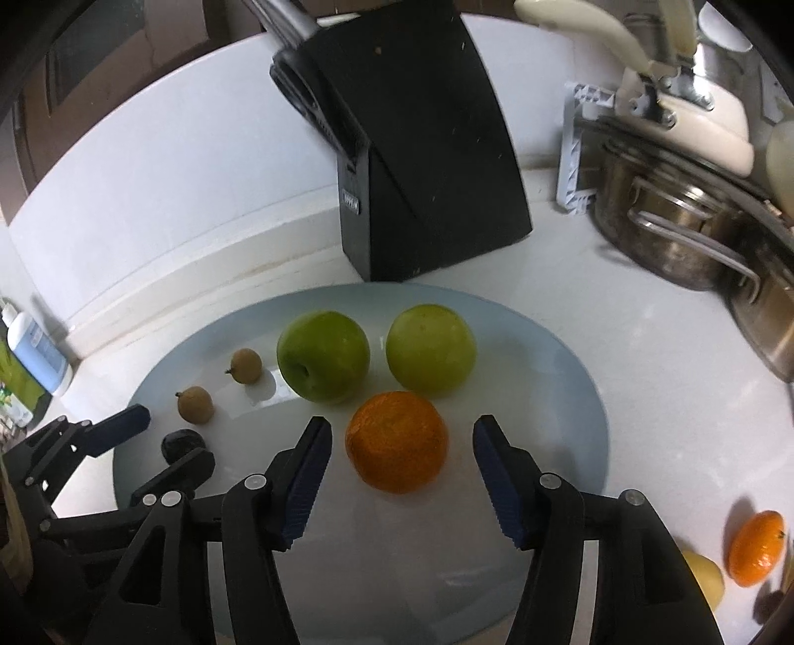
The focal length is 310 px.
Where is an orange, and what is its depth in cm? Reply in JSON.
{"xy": [397, 441], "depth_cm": 11.7}
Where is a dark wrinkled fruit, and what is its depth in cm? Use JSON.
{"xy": [181, 442], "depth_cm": 13.9}
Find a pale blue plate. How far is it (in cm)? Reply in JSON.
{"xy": [546, 397], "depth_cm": 15.0}
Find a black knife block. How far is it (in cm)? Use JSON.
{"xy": [422, 148], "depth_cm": 17.6}
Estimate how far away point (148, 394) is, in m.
0.175
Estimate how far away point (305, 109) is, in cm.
16.7
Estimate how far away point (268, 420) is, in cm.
17.1
